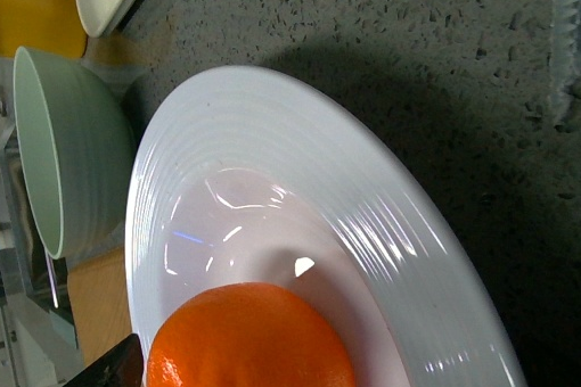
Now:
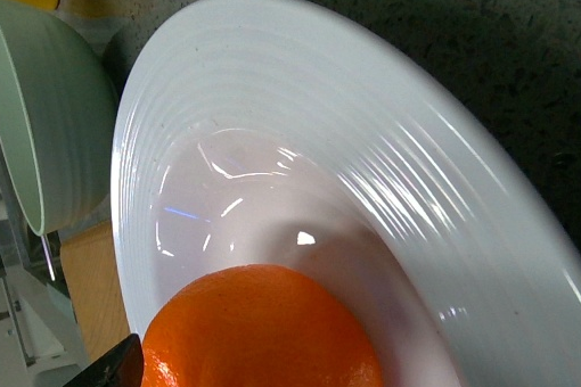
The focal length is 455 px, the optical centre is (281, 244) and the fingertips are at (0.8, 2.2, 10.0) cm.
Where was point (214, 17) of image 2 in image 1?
[226, 82]
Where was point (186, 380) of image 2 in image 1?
[188, 373]
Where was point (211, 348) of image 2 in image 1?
[210, 347]
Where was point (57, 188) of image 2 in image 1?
[77, 216]
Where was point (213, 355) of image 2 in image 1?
[212, 353]
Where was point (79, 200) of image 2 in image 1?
[94, 227]
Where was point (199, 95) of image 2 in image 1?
[209, 140]
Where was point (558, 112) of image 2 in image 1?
[483, 162]
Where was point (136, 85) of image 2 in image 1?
[155, 131]
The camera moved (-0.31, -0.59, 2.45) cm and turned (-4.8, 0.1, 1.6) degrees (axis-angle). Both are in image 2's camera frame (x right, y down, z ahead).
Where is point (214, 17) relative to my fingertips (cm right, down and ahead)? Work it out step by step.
Match in image 1: (226, 82)
Lens distortion: small
Without the rotation = (226, 82) rotated by (4.8, -0.1, -1.6) degrees = (218, 39)
Disparity in y = 39 - 17 = 22 px
Pixels from centre = 39 - 244 = -205 px
Depth = (focal length · move down - pixels from centre · move ahead) / disparity = (455 · (-0.59) - (-205) · 2.45) / 22 = (-268.45 - (-502.25)) / 22 = 233.8 / 22 = 10.6 cm
Right of the camera = (x - centre x) · depth / focal length = (214 - 281) · 10.6 / 455 = -1.6 cm
Down from the camera = (y - centre y) · depth / focal length = (17 - 244) · 10.6 / 455 = -5.3 cm
From the fingertips = (right, down, depth) - fingertips = (-1.6, -5.3, 10.6) - (0.8, 2.2, 10.0) = (-2.4, -7.5, 0.6) cm
Between the fingers? no
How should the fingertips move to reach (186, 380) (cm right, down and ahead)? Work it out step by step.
Match in image 1: (188, 373)
Lens distortion: small
Without the rotation = (188, 373) rotated by (4.8, -0.1, -1.6) degrees = (192, 335)
Disparity in y = 335 - 380 = -45 px
Pixels from centre = 335 - 244 = 91 px
Depth = (focal length · move down - pixels from centre · move ahead) / disparity = (455 · (-0.59) - 91 · 2.45) / (-45) = (-268.45 - 222.95) / (-45) = -491.4 / (-45) = 10.9 cm
Right of the camera = (x - centre x) · depth / focal length = (186 - 281) · 10.9 / 455 = -2.3 cm
Down from the camera = (y - centre y) · depth / focal length = (380 - 244) · 10.9 / 455 = 3.3 cm
From the fingertips = (right, down, depth) - fingertips = (-2.3, 3.3, 10.9) - (0.8, 2.2, 10.0) = (-3.1, 1.1, 0.9) cm
Between the fingers? maybe
